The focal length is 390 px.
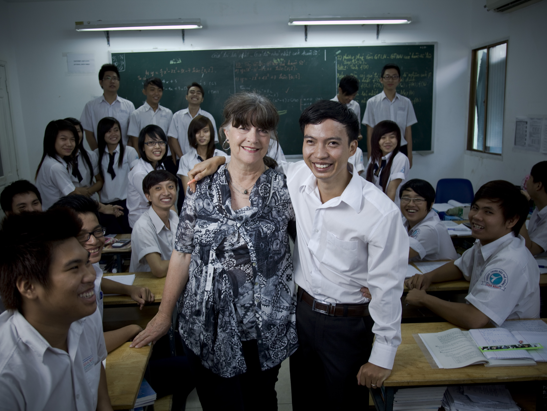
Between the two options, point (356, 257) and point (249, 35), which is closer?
point (356, 257)

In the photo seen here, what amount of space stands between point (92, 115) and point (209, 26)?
6.41ft

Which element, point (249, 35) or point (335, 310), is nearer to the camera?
point (335, 310)

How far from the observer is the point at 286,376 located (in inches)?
102

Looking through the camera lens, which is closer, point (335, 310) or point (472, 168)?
point (335, 310)

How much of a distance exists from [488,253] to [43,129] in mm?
5602

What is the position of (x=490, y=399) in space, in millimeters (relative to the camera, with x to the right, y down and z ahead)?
(894, 798, 1630)

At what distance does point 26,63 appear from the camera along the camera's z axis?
17.2 feet

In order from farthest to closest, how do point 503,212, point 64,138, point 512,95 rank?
point 512,95, point 64,138, point 503,212

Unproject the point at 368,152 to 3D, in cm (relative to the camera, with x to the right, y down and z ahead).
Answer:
(113, -62, 466)

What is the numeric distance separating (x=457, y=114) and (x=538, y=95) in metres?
1.44

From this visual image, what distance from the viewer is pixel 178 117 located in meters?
5.10

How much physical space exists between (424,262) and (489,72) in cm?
393

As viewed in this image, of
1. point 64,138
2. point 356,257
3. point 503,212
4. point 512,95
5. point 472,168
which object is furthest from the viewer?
point 472,168

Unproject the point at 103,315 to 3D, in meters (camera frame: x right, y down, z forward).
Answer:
(-1.04, 0.67, 2.35)

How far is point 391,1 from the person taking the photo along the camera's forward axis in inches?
209

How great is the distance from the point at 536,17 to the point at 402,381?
178 inches

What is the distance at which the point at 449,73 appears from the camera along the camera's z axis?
5.58m

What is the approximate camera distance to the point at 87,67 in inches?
208

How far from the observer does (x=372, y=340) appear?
1486 mm

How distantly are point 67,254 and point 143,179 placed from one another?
175cm

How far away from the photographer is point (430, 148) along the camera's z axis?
573 cm

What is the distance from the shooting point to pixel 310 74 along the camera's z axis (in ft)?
17.9
